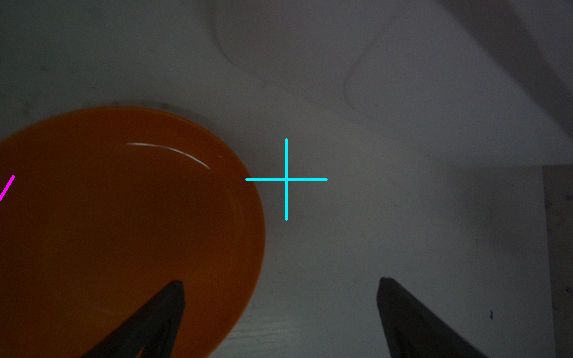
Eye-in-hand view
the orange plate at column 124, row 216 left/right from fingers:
left: 9.8 cm
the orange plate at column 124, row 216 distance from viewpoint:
12.5 cm
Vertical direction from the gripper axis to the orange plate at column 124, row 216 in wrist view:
up
